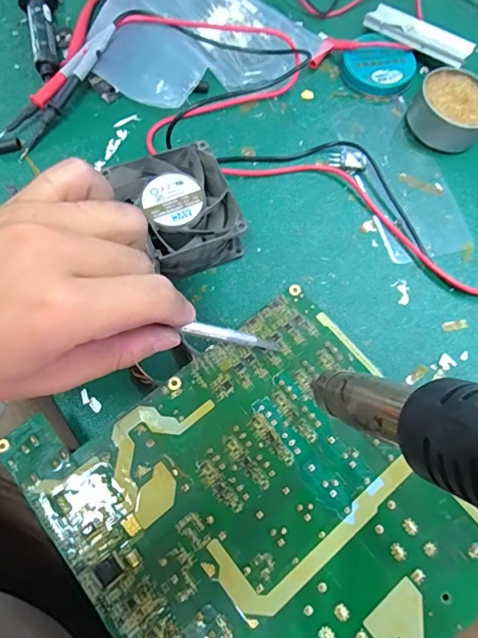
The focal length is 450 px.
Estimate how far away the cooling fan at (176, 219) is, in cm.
32.0
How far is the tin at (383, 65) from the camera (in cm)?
39.7
